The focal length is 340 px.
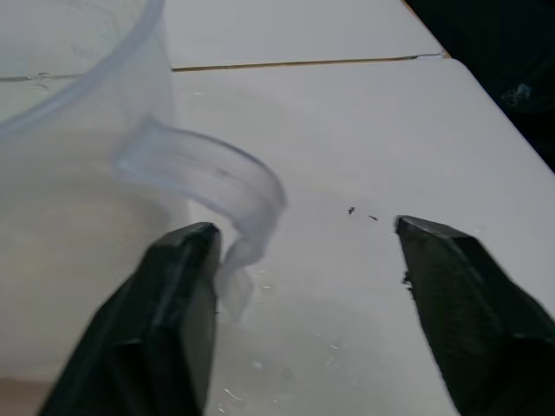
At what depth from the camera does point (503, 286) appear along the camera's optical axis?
0.062m

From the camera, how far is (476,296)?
0.062m

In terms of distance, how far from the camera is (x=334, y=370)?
10.8cm

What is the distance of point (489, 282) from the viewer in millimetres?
63

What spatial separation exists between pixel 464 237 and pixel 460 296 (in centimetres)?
1.5

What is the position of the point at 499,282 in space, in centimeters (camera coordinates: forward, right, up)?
(6.3, 4.2, -1.4)

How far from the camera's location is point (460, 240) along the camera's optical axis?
0.074 metres

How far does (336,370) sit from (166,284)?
0.071m

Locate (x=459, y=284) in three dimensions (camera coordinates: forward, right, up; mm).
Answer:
(67, 36, -16)

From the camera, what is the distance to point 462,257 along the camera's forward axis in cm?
6.9

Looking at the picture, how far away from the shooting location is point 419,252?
86 millimetres

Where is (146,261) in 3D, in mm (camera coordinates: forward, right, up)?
(70, -27, -12)

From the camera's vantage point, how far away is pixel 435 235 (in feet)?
0.260

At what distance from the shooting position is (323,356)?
11.0cm
